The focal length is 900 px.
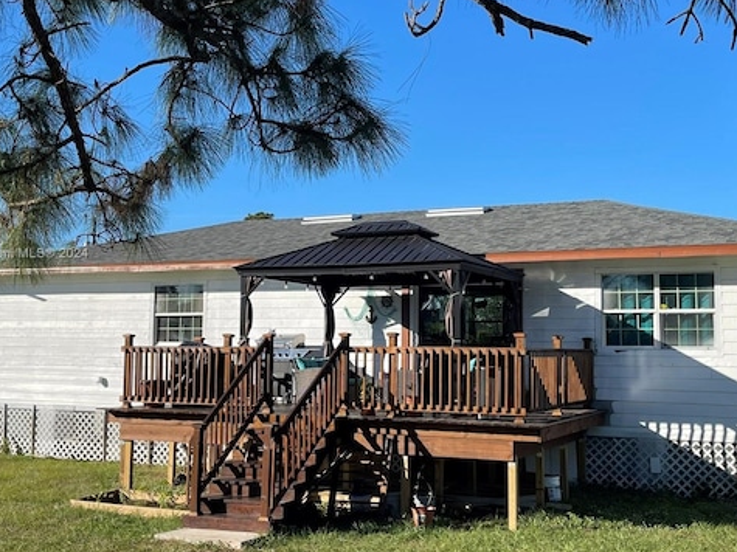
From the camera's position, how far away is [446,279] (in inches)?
406

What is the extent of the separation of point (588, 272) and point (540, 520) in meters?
4.28

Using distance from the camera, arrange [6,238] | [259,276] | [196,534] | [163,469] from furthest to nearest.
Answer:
[163,469] → [259,276] → [196,534] → [6,238]

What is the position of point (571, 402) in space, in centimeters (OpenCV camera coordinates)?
(254, 158, 1127)

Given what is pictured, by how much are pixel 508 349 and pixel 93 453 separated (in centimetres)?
891

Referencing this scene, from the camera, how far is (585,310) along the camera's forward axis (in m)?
12.8

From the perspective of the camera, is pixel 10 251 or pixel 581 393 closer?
pixel 10 251

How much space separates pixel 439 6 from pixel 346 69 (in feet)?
4.83

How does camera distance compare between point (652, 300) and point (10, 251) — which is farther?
point (652, 300)

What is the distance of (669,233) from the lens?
12.5 m

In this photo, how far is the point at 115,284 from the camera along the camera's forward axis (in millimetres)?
15982

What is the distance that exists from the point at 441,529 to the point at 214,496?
7.99 ft

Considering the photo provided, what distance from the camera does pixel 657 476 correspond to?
479 inches

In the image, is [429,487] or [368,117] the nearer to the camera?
[368,117]

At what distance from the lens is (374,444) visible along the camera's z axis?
1023cm

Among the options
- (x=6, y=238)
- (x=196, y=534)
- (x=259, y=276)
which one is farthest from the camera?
(x=259, y=276)

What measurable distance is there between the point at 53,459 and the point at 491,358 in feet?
27.5

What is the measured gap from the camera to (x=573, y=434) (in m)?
11.0

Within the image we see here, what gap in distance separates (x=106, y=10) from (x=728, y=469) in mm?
9812

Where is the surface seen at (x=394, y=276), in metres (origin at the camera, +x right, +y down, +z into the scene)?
(0.37, 0.01, 12.51)

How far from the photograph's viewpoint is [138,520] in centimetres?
1003

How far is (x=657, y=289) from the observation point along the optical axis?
490 inches

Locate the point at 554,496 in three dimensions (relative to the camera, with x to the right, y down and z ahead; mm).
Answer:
(2207, 2617, 10720)
